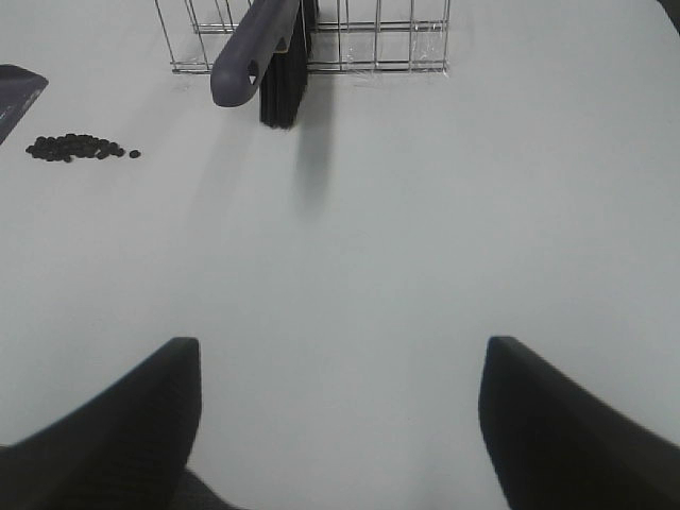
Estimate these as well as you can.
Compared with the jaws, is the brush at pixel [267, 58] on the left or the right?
left
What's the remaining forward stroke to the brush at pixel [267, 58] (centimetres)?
30.8 centimetres
